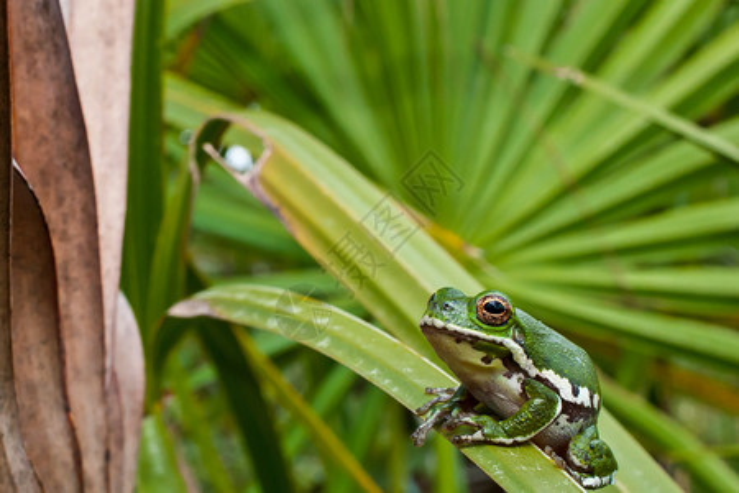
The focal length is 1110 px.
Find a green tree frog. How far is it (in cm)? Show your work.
Pixel: (514, 383)
Endpoints: (427, 309), (615, 470)
Size in the image = √((615 - 427)² + (470 - 309)²) = 248 px
Real size ≈ 4.6 cm
Depth = focal length × real size / size in the image = 1110 × 4.6 / 248 = 20.6 cm
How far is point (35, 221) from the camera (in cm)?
19.3
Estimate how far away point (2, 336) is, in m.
0.177
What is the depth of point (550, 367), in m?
0.211
